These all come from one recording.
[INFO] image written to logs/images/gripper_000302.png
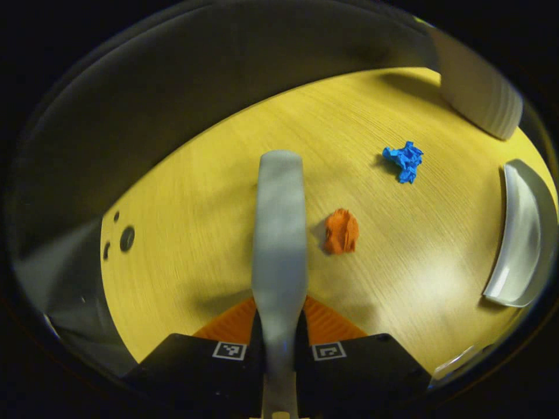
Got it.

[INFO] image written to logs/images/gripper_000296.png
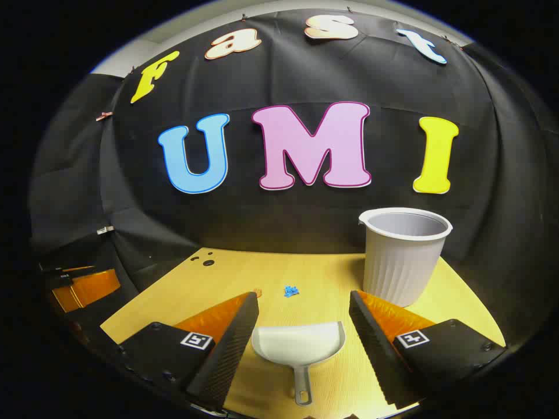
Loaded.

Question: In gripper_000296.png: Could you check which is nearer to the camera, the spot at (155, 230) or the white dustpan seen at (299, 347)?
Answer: white dustpan seen at (299, 347)

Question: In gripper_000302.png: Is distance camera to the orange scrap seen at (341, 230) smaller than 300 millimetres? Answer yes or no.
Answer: Yes.

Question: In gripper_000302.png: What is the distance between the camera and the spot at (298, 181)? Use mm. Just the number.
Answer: 139

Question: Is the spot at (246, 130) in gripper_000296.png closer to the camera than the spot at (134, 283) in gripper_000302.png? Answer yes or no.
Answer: No.

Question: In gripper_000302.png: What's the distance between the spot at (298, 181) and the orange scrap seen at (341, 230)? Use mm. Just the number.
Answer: 58

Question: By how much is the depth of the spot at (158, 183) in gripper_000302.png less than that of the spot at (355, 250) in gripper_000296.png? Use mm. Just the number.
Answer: 426

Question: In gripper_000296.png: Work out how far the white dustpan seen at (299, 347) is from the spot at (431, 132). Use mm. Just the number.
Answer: 802

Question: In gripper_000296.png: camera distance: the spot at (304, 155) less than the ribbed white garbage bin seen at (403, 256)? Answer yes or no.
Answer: No.

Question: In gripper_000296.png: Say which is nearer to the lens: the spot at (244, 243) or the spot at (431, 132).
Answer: spot at (431, 132)

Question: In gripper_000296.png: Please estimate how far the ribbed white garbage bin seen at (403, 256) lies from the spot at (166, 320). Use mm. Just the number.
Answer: 672

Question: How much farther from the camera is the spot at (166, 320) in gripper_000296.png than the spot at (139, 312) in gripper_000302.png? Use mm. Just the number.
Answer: 226

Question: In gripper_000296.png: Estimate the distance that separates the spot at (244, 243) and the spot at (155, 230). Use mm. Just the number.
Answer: 506

